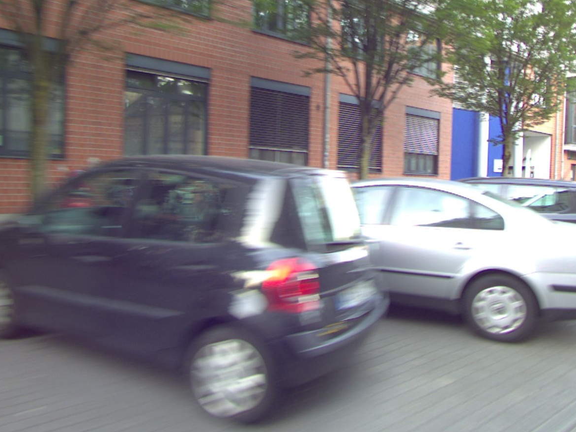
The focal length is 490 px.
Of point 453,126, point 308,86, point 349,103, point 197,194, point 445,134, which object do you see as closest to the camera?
point 197,194

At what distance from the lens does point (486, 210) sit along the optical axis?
192 inches

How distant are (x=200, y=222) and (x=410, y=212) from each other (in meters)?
2.49

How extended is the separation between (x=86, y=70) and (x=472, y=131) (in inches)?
709

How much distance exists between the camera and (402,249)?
490 centimetres

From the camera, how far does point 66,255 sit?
3.63 meters

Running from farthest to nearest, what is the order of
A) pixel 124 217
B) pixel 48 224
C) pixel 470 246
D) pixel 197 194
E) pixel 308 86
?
1. pixel 308 86
2. pixel 470 246
3. pixel 48 224
4. pixel 124 217
5. pixel 197 194

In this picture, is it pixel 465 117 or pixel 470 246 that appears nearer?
pixel 470 246

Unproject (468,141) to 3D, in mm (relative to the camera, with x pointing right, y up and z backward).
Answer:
(8546, 3393, -22877)

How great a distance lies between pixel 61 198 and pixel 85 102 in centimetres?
793

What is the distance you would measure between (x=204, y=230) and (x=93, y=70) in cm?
927

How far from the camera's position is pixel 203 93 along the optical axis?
12977mm

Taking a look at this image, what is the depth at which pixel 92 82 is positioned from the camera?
10932mm

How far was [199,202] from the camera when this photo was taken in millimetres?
3243

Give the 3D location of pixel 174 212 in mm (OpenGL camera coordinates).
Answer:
(-794, 27, -3428)

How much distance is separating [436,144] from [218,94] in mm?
10396

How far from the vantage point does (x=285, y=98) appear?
1465 centimetres

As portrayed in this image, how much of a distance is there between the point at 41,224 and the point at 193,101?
11366 millimetres

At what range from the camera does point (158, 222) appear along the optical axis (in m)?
3.48

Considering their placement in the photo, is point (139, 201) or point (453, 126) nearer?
point (139, 201)

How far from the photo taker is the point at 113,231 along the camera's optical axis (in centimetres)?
353

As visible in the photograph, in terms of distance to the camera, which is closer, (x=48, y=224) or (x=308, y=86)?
(x=48, y=224)

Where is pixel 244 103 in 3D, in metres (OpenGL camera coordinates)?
(-1.23, 3.05, -13.59)
